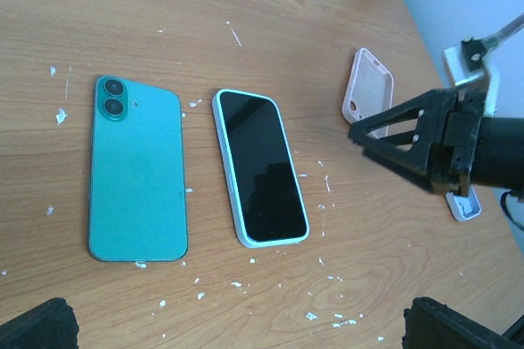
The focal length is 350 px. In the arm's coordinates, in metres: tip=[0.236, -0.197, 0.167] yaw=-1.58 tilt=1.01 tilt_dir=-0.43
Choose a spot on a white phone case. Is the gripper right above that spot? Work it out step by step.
White phone case: at (223, 137)
Going straight down, the gripper lands at: (102, 340)
Offset right in the picture ≈ 0.073 m
Offset up in the picture ≈ 0.169 m
Picture right, in the arm's axes = (cos(yaw), sin(yaw)) = (cos(-1.58), sin(-1.58)) = (-0.009, -1.000)
Picture up, in the arm's axes = (-sin(yaw), cos(yaw)) = (1.000, -0.009)
Move = offset right × picture right + offset up × picture up = 0.073 × (-0.009, -1.000) + 0.169 × (1.000, -0.009) = (0.168, -0.075) m
Goal = tip + move = (0.236, -0.197) + (0.168, -0.075) = (0.404, -0.272) m
Distance to move = √(0.168² + (-0.075)²) = 0.184 m
Lined up (within 0.02 m)? 0.184 ≥ 0.02, so no
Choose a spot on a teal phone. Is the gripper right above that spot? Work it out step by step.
Teal phone: at (137, 192)
Going straight down, the gripper lands at: (102, 340)
Offset right in the picture ≈ 0.006 m
Offset up in the picture ≈ 0.100 m
Picture right, in the arm's axes = (cos(yaw), sin(yaw)) = (cos(-1.58), sin(-1.58)) = (-0.009, -1.000)
Picture up, in the arm's axes = (-sin(yaw), cos(yaw)) = (1.000, -0.009)
Move = offset right × picture right + offset up × picture up = 0.006 × (-0.009, -1.000) + 0.100 × (1.000, -0.009) = (0.100, -0.007) m
Goal = tip + move = (0.236, -0.197) + (0.100, -0.007) = (0.336, -0.204) m
Distance to move = √(0.100² + (-0.007)²) = 0.100 m
Lined up (within 0.02 m)? 0.100 ≥ 0.02, so no
